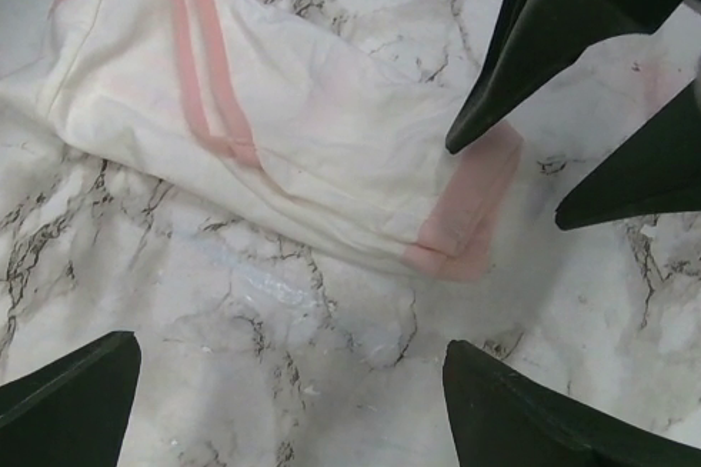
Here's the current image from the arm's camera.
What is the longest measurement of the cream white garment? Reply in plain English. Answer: Roughly 21.3 centimetres at its longest.
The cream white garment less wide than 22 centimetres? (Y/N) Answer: Y
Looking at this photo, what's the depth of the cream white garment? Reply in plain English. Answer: The camera is 25.5 centimetres from the cream white garment.
